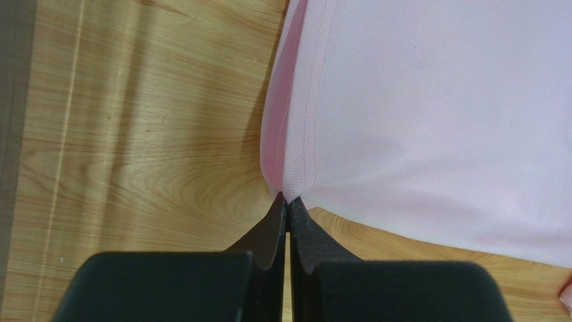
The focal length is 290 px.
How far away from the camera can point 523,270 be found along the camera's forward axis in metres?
0.274

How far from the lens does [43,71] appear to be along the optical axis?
0.121 metres

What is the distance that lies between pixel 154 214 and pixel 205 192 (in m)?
0.028

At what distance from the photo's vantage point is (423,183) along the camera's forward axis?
194 millimetres

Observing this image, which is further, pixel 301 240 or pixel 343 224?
pixel 343 224

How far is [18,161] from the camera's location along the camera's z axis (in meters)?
0.127

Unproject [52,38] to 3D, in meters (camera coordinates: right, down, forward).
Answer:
(-0.099, -0.052, 0.119)

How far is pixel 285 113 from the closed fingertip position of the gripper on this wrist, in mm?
47

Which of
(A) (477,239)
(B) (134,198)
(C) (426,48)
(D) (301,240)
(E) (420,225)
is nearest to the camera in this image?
(D) (301,240)

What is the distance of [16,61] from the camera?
0.118m

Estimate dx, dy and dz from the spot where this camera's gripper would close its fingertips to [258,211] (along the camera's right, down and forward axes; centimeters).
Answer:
(-1.8, 0.9, 2.1)

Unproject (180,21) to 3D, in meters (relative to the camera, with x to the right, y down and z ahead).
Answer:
(-0.050, -0.065, 0.132)

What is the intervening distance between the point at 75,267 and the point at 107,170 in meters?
0.055

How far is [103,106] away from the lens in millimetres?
131

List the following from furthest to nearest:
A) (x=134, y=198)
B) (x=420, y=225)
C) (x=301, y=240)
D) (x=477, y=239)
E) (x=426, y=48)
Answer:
(x=477, y=239) → (x=420, y=225) → (x=426, y=48) → (x=134, y=198) → (x=301, y=240)

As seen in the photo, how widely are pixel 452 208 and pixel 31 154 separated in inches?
9.81

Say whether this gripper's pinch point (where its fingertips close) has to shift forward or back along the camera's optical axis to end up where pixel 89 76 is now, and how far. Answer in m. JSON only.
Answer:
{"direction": "back", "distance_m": 0.023}

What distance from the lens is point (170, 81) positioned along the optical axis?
137 mm

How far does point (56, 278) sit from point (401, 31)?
0.225 meters

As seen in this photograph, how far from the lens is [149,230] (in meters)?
0.153

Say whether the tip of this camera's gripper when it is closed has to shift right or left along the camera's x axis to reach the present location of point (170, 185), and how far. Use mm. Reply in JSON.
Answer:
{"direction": "left", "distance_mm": 61}

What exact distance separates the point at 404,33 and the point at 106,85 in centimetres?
15.6

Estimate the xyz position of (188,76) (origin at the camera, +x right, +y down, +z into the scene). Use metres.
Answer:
(-0.049, -0.042, 0.139)

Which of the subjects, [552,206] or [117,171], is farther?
[552,206]

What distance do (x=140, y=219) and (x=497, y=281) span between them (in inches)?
11.98

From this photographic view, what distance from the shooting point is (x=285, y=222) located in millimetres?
106

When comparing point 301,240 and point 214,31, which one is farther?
point 214,31
